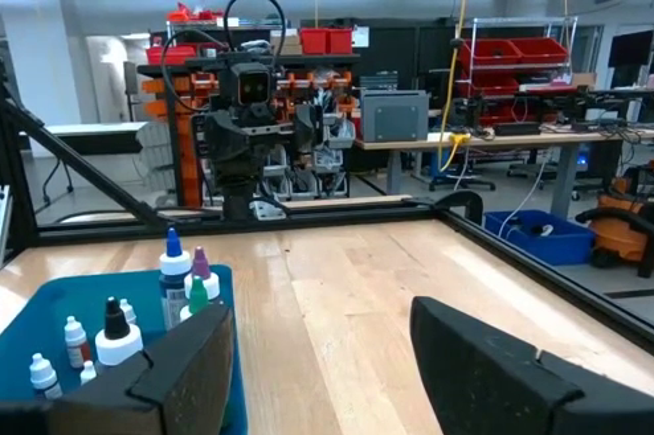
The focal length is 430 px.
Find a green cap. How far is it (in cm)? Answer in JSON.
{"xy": [199, 292], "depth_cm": 29.2}
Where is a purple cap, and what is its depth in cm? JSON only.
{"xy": [199, 259], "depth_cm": 33.7}
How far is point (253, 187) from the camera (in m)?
0.745
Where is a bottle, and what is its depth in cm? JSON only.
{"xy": [44, 376], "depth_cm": 33.0}
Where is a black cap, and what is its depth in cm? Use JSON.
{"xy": [117, 329], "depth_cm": 26.2}
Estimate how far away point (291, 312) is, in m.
0.486
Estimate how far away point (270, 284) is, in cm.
55.6
